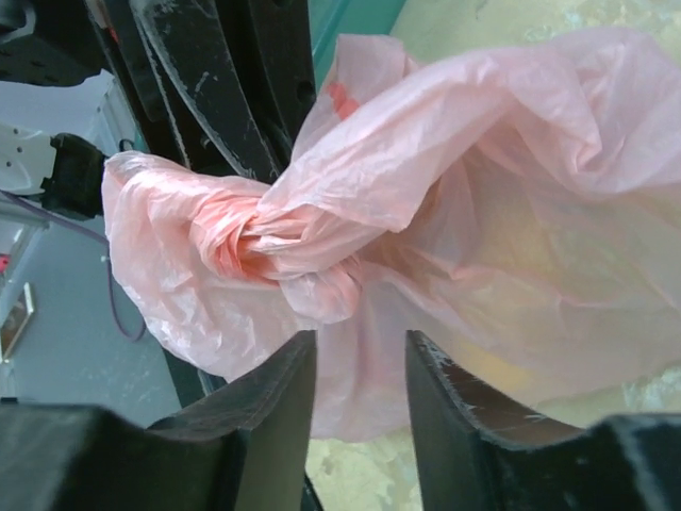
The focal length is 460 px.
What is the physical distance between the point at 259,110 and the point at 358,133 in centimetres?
5.4

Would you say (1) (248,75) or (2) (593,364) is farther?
(2) (593,364)

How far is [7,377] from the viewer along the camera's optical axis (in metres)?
0.870

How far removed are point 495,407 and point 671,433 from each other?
5.3 centimetres

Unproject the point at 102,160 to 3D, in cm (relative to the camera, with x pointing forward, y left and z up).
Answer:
(57.5, 28.8, 11.6)

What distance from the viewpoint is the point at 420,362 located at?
0.367 ft

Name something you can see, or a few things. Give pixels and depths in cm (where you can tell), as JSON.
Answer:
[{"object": "plastic bag", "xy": [565, 212]}, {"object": "knot", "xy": [266, 241], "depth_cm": 15.0}]

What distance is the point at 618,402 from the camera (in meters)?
0.251

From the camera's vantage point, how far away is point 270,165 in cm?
17.0

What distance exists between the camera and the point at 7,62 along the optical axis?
249mm

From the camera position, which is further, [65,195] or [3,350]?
[3,350]

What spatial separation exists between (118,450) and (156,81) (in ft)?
0.498

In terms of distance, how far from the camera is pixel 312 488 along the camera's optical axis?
0.381m

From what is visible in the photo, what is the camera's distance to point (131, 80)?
0.171 metres

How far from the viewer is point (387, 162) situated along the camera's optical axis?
5.07 inches

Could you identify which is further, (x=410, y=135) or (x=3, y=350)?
(x=3, y=350)

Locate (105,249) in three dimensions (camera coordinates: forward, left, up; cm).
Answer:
(70.1, 34.7, 0.8)

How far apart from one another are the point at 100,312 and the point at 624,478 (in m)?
0.743
